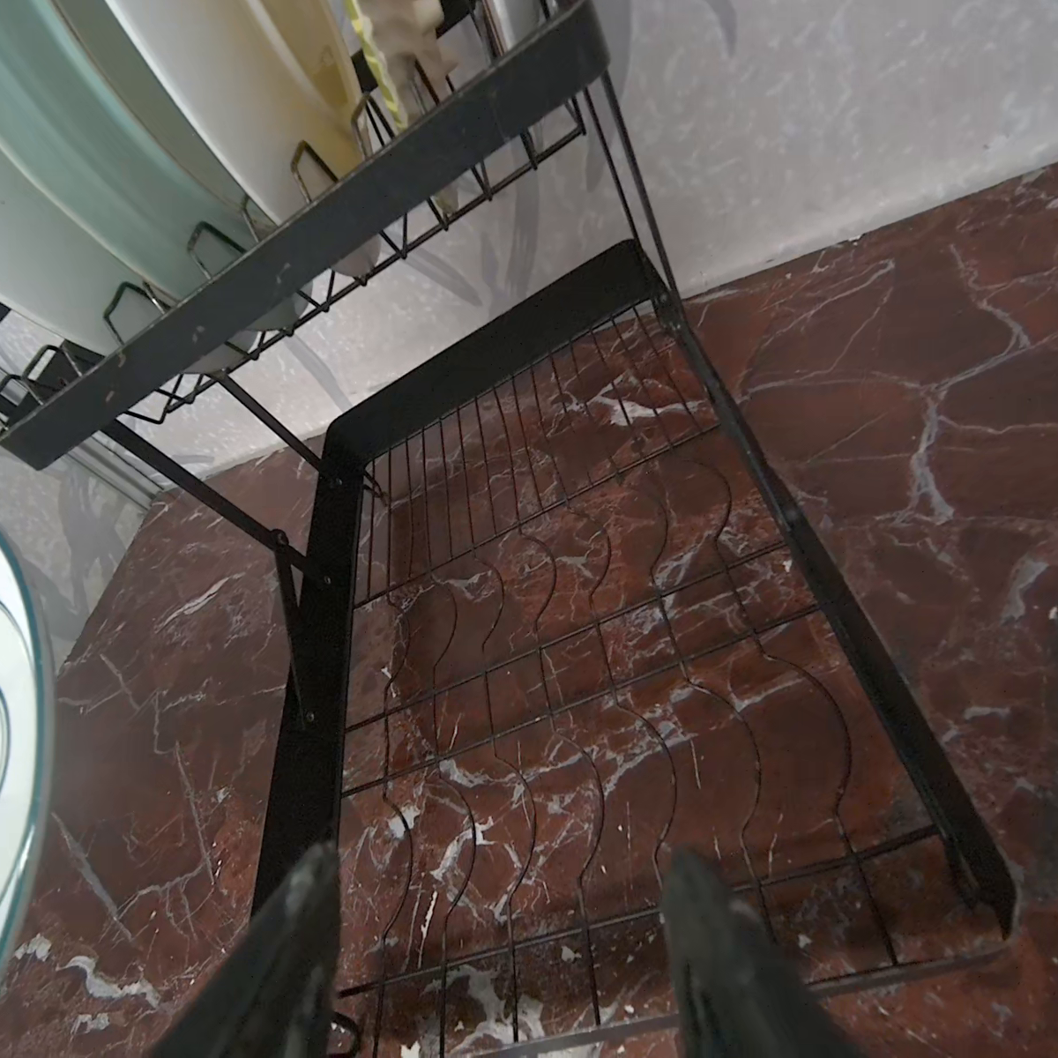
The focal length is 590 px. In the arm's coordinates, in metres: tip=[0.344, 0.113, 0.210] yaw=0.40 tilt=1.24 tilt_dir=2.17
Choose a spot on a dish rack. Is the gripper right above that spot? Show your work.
Dish rack: pixel (595, 674)
Spot straight below the gripper: (767, 1005)
Error right in the picture ≈ -0.052 m
Error up in the picture ≈ 0.142 m
Picture right, in the arm's axes = (cos(yaw), sin(yaw)) = (cos(0.40), sin(0.40)) = (0.921, 0.389)
Picture up, in the arm's axes = (-sin(yaw), cos(yaw)) = (-0.389, 0.921)
Move = error right × picture right + error up × picture up = -0.052 × (0.921, 0.389) + 0.142 × (-0.389, 0.921) = (-0.103, 0.111) m
Goal = tip + move = (0.344, 0.113) + (-0.103, 0.111) = (0.241, 0.224) m
Length of the move = √((-0.103)² + 0.111²) = 0.151 m
Lined up (within 0.02 m)? 0.151 ≥ 0.02, so no
